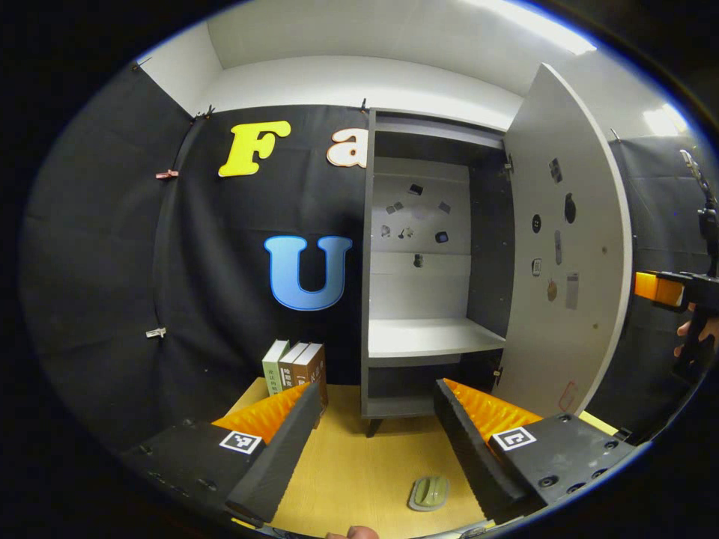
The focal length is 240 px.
Say whether the spot at pixel (384, 153) is located less than 1000 millimeters from the camera that shot this. yes
Depth estimate for the grey cabinet at pixel (420, 248), please. Give it in millimetres. Roughly is fine. 820
Find the depth of the spot at pixel (216, 260). Give it in millimetres. Roughly is fine. 789
depth from camera for the spot at pixel (512, 281)
Give it in millimetres. Roughly is fine. 524
What is the distance between the camera and the spot at pixel (253, 141)? Give it in millimetres. Roughly is fine. 827
